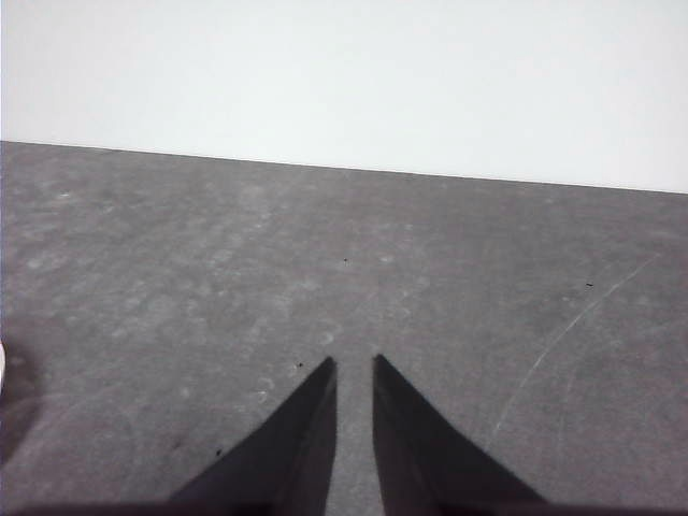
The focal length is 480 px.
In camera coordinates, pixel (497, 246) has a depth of 51.5 cm.
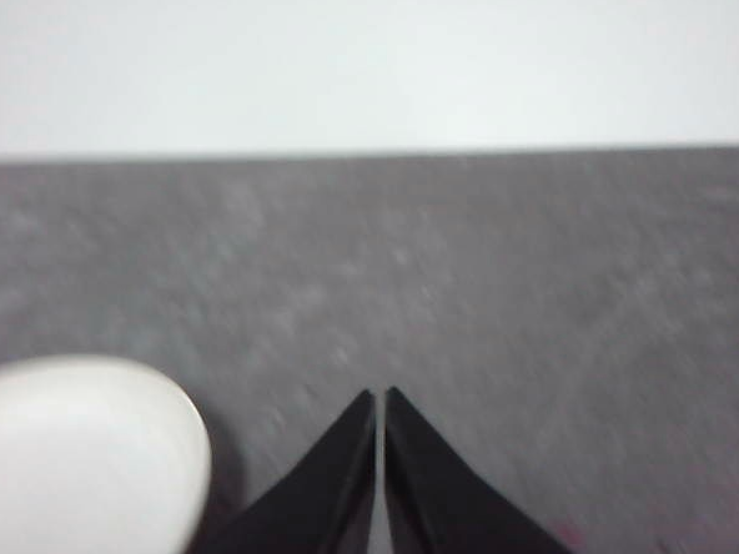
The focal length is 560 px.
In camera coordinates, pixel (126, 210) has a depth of 61.0 cm.
